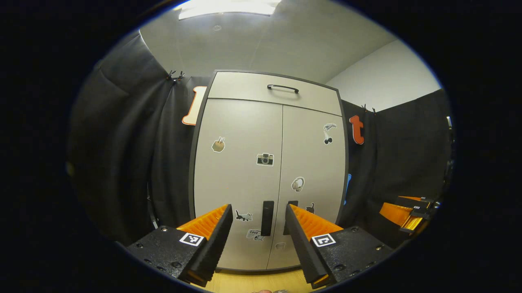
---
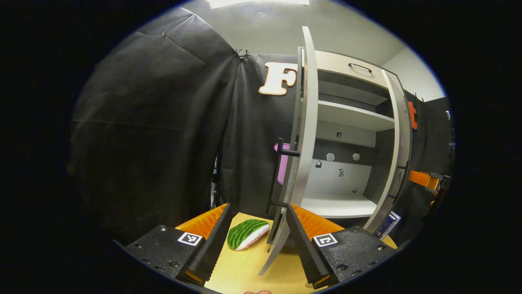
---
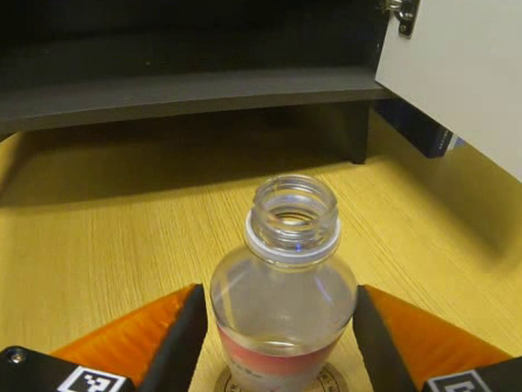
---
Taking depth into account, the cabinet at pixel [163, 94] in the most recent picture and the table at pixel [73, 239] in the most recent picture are 7.1 inches apart.
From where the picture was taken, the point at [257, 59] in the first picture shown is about 51.9 inches away.
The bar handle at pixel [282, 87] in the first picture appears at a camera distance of 16.0 inches.
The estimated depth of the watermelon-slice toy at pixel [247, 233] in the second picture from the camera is 19.7 inches.
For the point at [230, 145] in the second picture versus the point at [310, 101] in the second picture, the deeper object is the point at [230, 145] in the second picture.
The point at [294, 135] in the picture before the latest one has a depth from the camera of 14.7 inches.
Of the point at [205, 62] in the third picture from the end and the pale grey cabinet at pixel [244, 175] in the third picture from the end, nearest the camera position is the pale grey cabinet at pixel [244, 175] in the third picture from the end.
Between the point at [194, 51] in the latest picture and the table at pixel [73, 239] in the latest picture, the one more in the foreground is the table at pixel [73, 239] in the latest picture.
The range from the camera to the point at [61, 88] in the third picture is 12.4 inches.
